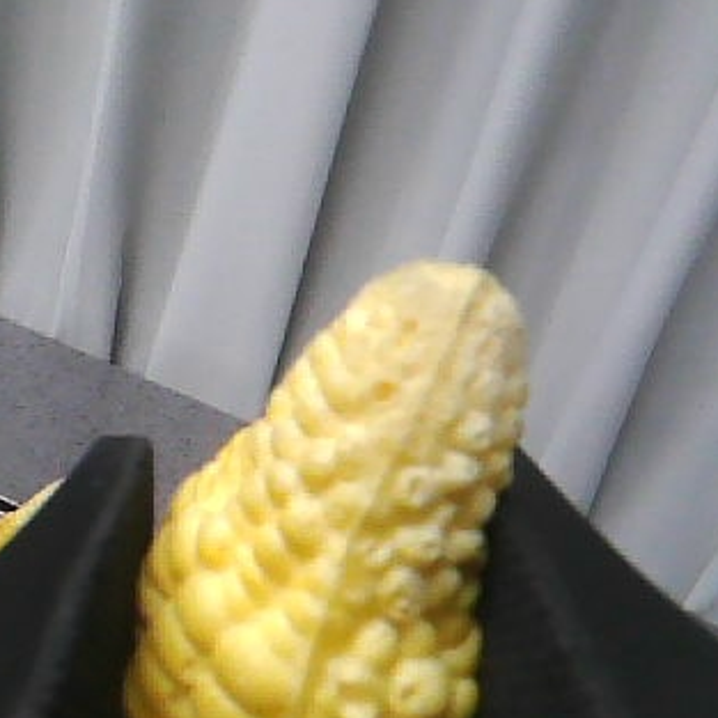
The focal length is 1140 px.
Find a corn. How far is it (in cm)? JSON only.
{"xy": [301, 691], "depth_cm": 9.1}
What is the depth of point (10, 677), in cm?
7.5
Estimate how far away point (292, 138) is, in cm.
75.4
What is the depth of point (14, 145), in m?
0.874
